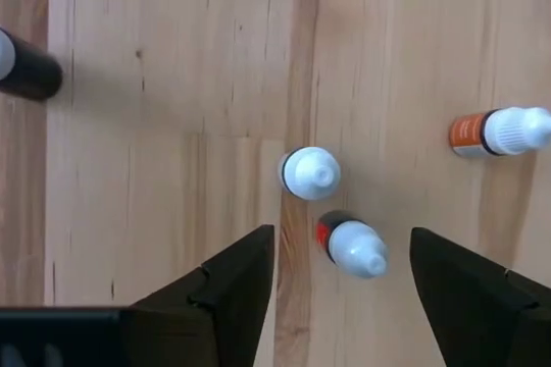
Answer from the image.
Operator: If the robot picked up the orange-labelled bottle at pixel (505,130) and carried it over to the red-labelled bottle at pixel (349,243), would it move up or down in the image? Return JSON.
Robot: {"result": "down"}
Operator: In the camera view, which way is the orange-labelled bottle at pixel (505,130) from the red-labelled bottle at pixel (349,243): left or right? Return JSON.
Robot: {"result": "right"}
